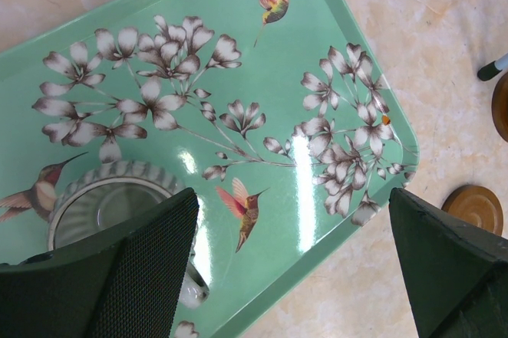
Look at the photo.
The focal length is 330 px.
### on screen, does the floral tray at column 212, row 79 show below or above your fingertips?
Above.

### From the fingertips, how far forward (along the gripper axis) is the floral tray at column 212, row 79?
0.174 m.

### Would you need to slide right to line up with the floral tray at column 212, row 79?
No.

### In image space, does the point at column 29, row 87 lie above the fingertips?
Yes.

